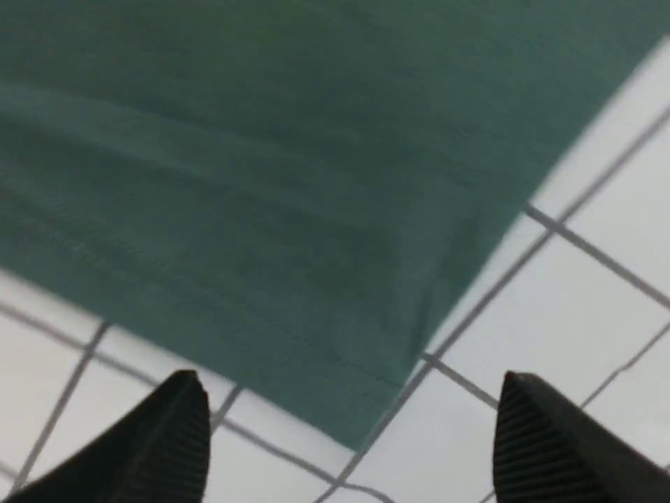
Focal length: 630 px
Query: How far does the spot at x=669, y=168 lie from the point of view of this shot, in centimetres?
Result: 14.4cm or so.
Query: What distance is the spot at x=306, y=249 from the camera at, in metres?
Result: Estimated at 0.157m.
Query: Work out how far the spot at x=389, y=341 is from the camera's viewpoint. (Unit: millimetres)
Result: About 167mm.
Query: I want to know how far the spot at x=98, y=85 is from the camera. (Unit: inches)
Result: I'd say 5.6in.
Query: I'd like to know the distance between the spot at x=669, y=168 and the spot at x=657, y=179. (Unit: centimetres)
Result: About 0.3cm, straight-line.
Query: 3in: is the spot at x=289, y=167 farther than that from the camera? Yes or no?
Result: yes
